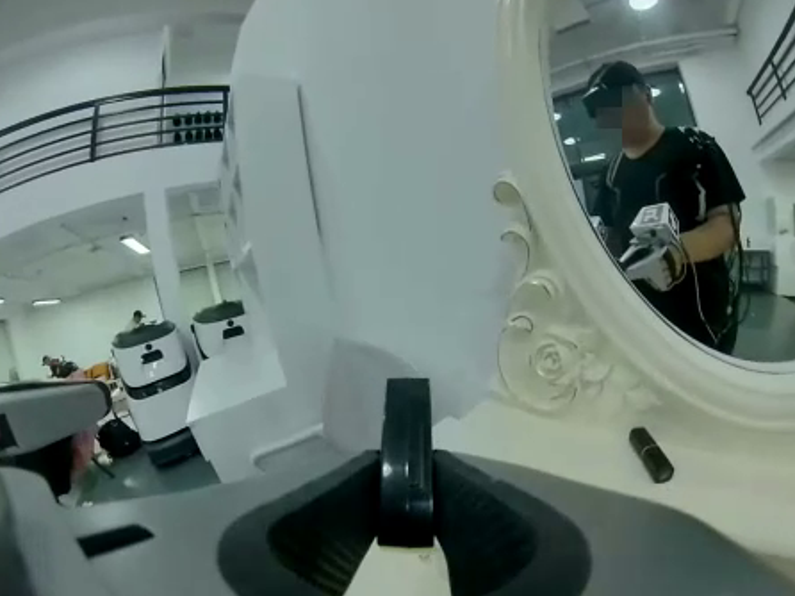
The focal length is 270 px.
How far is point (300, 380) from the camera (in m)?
0.90
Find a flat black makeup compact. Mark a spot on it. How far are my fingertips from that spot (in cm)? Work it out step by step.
Where the fingertips would meet: at (390, 449), depth ≈ 10.7 cm
Flat black makeup compact: at (409, 459), depth ≈ 9.5 cm
Forward = object depth - fingertip depth = 9.5 - 10.7 = -1.2 cm
Right of the fingertips ≈ 0.8 cm
Down from the fingertips ≈ -0.1 cm
Straight-line distance = sqrt(forward^2 + right^2 + down^2) = sqrt((-1.2)^2 + 0.8^2 + (-0.1)^2) = 1.4 cm
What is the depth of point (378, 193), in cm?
61.2
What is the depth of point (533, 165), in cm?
25.8
